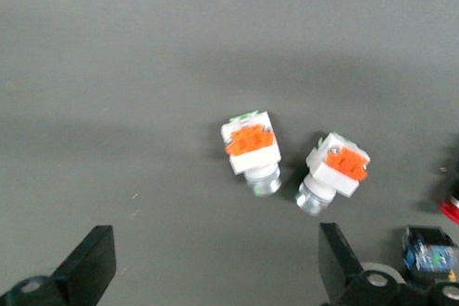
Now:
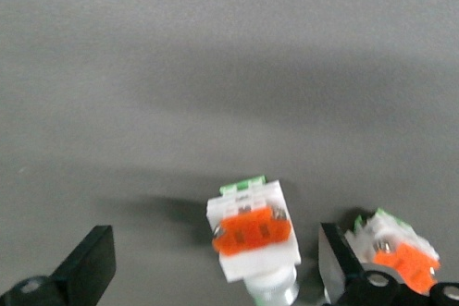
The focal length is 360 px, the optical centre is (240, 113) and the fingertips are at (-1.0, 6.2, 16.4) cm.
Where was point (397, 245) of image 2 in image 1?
[341, 149]
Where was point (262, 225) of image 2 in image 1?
[256, 135]
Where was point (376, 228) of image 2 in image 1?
[329, 141]
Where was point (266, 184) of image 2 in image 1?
[259, 114]
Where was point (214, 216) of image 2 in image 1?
[225, 133]
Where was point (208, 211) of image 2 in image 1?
[222, 131]
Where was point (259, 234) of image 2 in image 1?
[254, 142]
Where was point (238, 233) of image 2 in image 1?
[241, 142]
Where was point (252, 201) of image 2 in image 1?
[249, 122]
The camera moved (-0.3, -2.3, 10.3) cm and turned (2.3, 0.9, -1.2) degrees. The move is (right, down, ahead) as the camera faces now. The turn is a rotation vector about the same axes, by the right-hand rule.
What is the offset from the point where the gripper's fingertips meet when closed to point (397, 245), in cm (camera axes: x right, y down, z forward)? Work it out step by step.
Same point in image 1: (341, 149)
Lens distortion: small
Without the rotation = (341, 149) rotated by (-2.3, -0.9, 1.2) degrees = (334, 166)
Disparity in y = 166 - 245 = -79 px
Pixels from centre = 166 - 113 = 53 px
Depth = (focal length × move down - pixels from centre × move ahead) / disparity = (360 × (-2.3) - 53 × 10.3) / (-79) = (-828 - 545.9) / (-79) = -1373.9 / (-79) = 17.4 cm
Right of the camera = (x - centre x) × depth / focal length = (397 - 240) × 17.4 / 360 = 7.6 cm
Down from the camera = (y - centre y) × depth / focal length = (245 - 113) × 17.4 / 360 = 6.4 cm
Offset = (right, down, depth) - fingertips = (7.6, 6.4, 17.4) - (-1.0, 6.2, 16.4) = (8.6, 0.2, 1.0) cm
Would closing now pinch that exact spot? no
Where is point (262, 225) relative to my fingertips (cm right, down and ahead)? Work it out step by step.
Same point in image 1: (256, 135)
Lens distortion: small
Without the rotation = (256, 135) rotated by (-2.3, -0.9, 1.2) degrees = (250, 150)
Disparity in y = 150 - 225 = -75 px
Pixels from centre = 150 - 113 = 37 px
Depth = (focal length × move down - pixels from centre × move ahead) / disparity = (360 × (-2.3) - 37 × 10.3) / (-75) = (-828 - 381.1) / (-75) = -1209.1 / (-75) = 16.1 cm
Right of the camera = (x - centre x) × depth / focal length = (262 - 240) × 16.1 / 360 = 1.0 cm
Down from the camera = (y - centre y) × depth / focal length = (225 - 113) × 16.1 / 360 = 5.0 cm
Offset = (right, down, depth) - fingertips = (1.0, 5.0, 16.1) - (-1.0, 6.2, 16.4) = (2.0, -1.2, -0.3) cm
Would closing now pinch that exact spot? maybe
